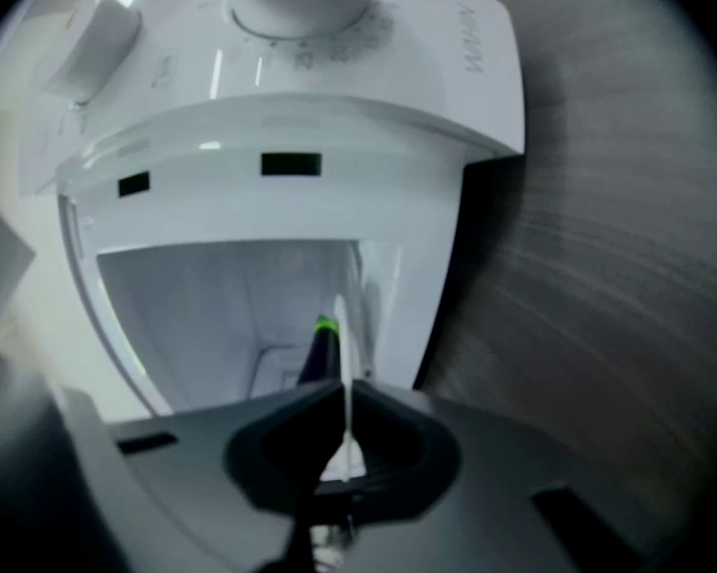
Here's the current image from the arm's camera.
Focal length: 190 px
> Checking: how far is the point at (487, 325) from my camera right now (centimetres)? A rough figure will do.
approximately 9 centimetres
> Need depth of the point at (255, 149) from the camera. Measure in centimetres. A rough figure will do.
approximately 6 centimetres
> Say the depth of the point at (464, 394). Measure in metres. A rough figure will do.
approximately 0.10 metres
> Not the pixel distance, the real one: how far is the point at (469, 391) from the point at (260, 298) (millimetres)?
approximately 363 millimetres
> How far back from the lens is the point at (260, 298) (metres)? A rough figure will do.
approximately 0.35 metres
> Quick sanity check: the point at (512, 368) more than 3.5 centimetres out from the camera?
yes
